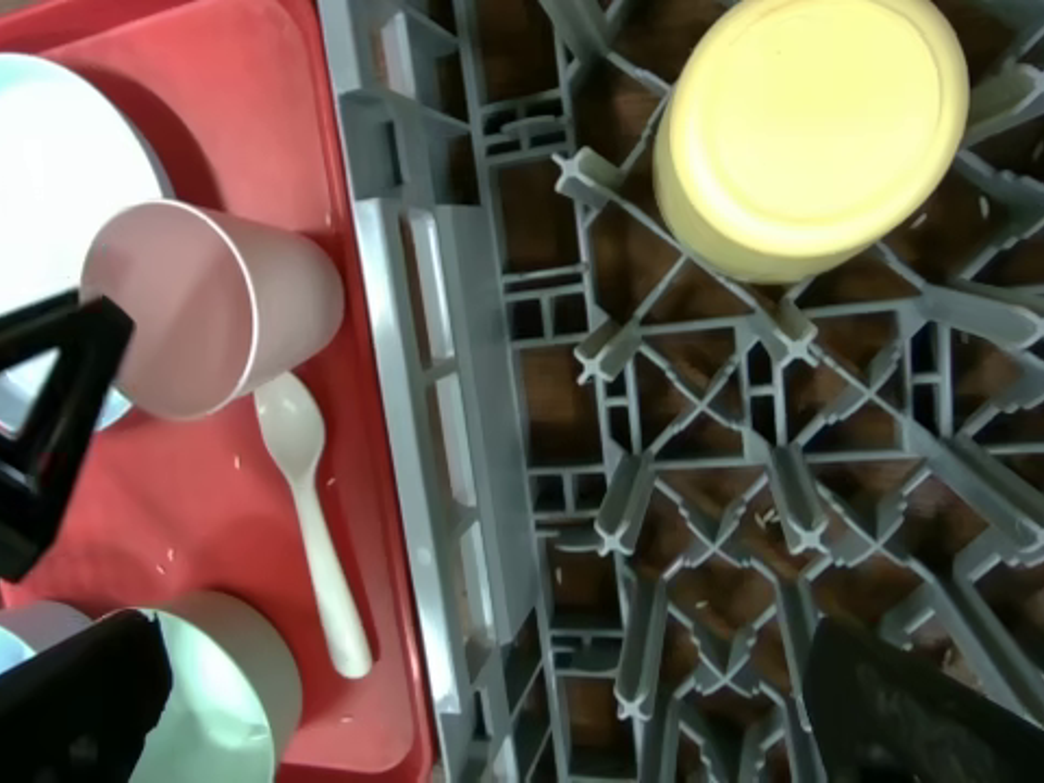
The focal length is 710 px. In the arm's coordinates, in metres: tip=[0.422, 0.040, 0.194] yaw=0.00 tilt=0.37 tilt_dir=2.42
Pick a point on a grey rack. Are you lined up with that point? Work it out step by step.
Grey rack: pixel (496, 507)
Going straight down, the gripper lands at: (617, 395)
Error right in the picture ≈ -0.039 m
Error up in the picture ≈ -0.038 m
Picture right, in the arm's axes = (cos(yaw), sin(yaw)) = (cos(0.00), sin(0.00)) = (1.000, 0.000)
Picture up, in the arm's axes = (-sin(yaw), cos(yaw)) = (0.000, 1.000)
Move = error right × picture right + error up × picture up = -0.039 × (1.000, 0.000) + (-0.038) × (0.000, 1.000) = (-0.039, -0.038) m
Target = tip + move = (0.422, 0.040) + (-0.039, -0.038) = (0.383, 0.002) m
Distance to move = √((-0.039)² + (-0.038)²) = 0.054 m
Lined up (within 0.02 m)? 0.054 ≥ 0.02, so no
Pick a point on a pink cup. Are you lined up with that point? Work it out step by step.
Pink cup: pixel (207, 301)
Going straight down, the gripper lands at: (617, 395)
Error right in the picture ≈ -0.150 m
Error up in the picture ≈ 0.035 m
Picture right, in the arm's axes = (cos(yaw), sin(yaw)) = (cos(0.00), sin(0.00)) = (1.000, 0.000)
Picture up, in the arm's axes = (-sin(yaw), cos(yaw)) = (0.000, 1.000)
Move = error right × picture right + error up × picture up = -0.150 × (1.000, 0.000) + 0.035 × (0.000, 1.000) = (-0.150, 0.035) m
Target = tip + move = (0.422, 0.040) + (-0.150, 0.035) = (0.272, 0.075) m
Distance to move = √((-0.150)² + 0.035²) = 0.154 m
Lined up (within 0.02 m)? 0.154 ≥ 0.02, so no
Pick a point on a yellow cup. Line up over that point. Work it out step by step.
Yellow cup: pixel (812, 131)
Going straight down, the gripper lands at: (617, 395)
Error right in the picture ≈ 0.046 m
Error up in the picture ≈ 0.078 m
Picture right, in the arm's axes = (cos(yaw), sin(yaw)) = (cos(0.00), sin(0.00)) = (1.000, 0.000)
Picture up, in the arm's axes = (-sin(yaw), cos(yaw)) = (0.000, 1.000)
Move = error right × picture right + error up × picture up = 0.046 × (1.000, 0.000) + 0.078 × (0.000, 1.000) = (0.046, 0.078) m
Target = tip + move = (0.422, 0.040) + (0.046, 0.078) = (0.468, 0.118) m
Distance to move = √(0.046² + 0.078²) = 0.091 m
Lined up already (within 0.02 m)? 0.091 ≥ 0.02, so no
